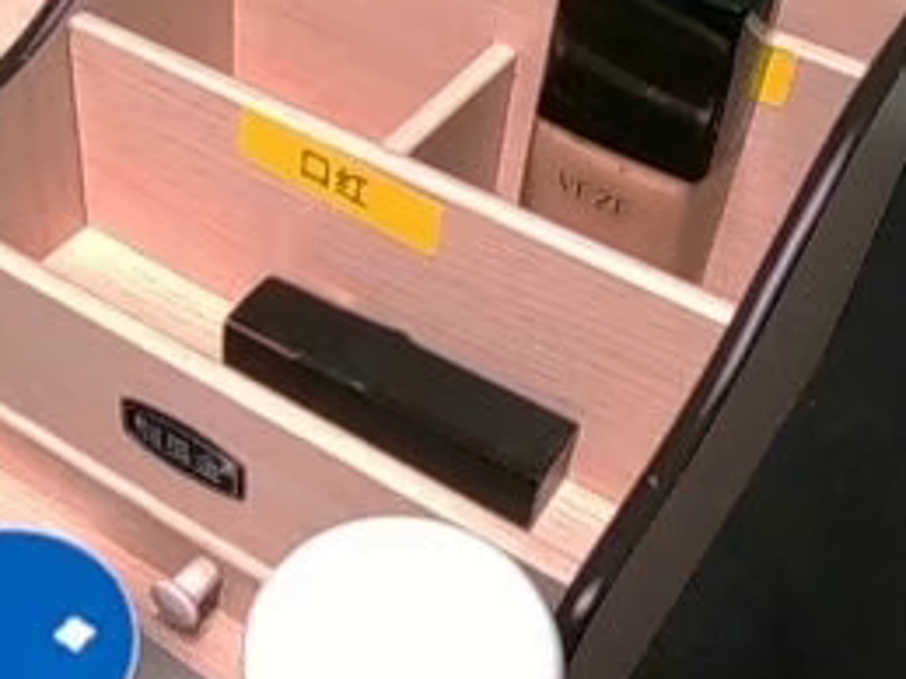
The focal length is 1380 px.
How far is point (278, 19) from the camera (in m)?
0.350
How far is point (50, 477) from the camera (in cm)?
31.8
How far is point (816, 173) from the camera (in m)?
0.242
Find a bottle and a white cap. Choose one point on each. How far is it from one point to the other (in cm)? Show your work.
Bottle: pixel (666, 8), depth ≈ 25.4 cm
White cap: pixel (404, 649), depth ≈ 14.8 cm
Gap across the image ≈ 10.7 cm
Depth gap = 25.4 − 14.8 = 10.6 cm
Distance = √(gap across the image² + depth gap²) = √(10.7² + 10.6²) = 15.1 cm
